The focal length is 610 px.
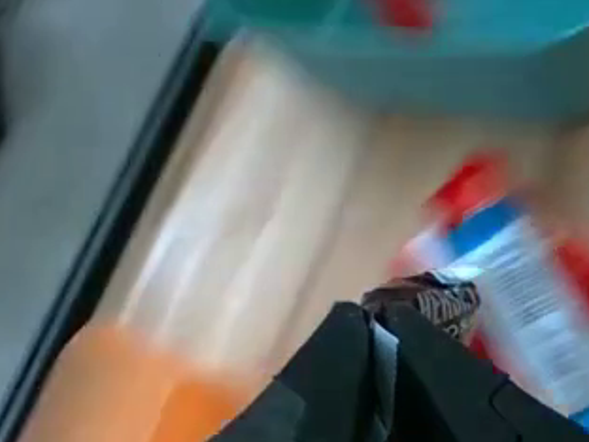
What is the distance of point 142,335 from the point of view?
0.348m

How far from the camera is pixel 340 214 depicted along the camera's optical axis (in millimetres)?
315

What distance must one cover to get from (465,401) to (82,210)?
182.6cm

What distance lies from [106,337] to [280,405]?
222 millimetres

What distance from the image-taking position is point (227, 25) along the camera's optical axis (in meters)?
0.292

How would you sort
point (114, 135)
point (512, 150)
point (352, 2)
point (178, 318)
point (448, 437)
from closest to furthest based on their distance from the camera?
point (448, 437) < point (512, 150) < point (178, 318) < point (352, 2) < point (114, 135)

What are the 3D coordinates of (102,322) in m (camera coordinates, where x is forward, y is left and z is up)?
(0.368, 0.114, -0.060)

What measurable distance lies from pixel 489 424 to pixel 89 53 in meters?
2.274

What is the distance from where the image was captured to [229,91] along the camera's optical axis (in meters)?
0.395

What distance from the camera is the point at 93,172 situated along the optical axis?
1.827m

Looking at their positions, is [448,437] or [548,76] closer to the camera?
[448,437]

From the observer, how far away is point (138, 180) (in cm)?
38.3

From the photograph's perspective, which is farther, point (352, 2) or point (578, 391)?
point (352, 2)

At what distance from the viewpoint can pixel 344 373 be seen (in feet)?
0.250

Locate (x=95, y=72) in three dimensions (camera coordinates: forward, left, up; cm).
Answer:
(206.6, 66.4, 49.6)

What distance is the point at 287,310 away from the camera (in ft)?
1.008

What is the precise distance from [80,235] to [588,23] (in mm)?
1699

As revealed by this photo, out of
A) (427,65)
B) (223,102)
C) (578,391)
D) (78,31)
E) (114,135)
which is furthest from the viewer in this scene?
(78,31)

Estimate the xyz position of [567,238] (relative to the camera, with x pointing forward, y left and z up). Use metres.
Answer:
(0.234, -0.106, -0.007)

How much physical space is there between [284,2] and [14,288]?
1.678 metres

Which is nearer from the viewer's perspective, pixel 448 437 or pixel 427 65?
pixel 448 437

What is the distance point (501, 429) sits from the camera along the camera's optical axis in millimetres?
62

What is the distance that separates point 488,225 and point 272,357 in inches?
4.89
